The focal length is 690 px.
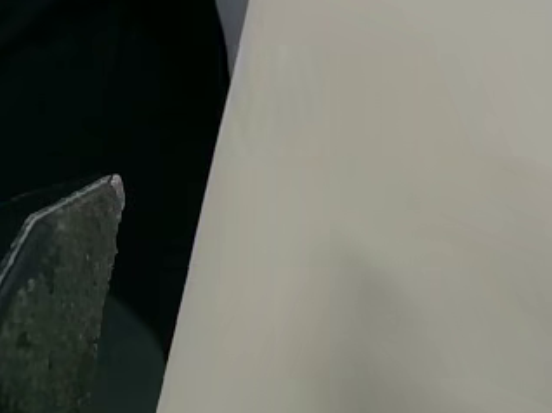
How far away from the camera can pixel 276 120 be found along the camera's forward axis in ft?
0.733

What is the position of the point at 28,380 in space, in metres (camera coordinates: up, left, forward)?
(-0.017, 0.024, 0.067)

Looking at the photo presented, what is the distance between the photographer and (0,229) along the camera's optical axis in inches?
2.87

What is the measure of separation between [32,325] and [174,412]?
0.350ft

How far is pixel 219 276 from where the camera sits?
7.48 inches

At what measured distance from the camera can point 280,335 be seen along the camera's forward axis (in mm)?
169

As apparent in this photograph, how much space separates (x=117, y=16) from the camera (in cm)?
43.5

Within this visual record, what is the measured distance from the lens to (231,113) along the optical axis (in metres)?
0.235

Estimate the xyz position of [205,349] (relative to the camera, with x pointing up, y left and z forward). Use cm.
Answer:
(-3.7, 1.8, 17.6)

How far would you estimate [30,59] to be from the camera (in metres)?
0.407

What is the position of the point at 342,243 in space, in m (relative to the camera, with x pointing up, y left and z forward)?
(-0.010, -0.018, 0.179)

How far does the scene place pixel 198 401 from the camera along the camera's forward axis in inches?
6.53

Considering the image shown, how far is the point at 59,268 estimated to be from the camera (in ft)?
0.251
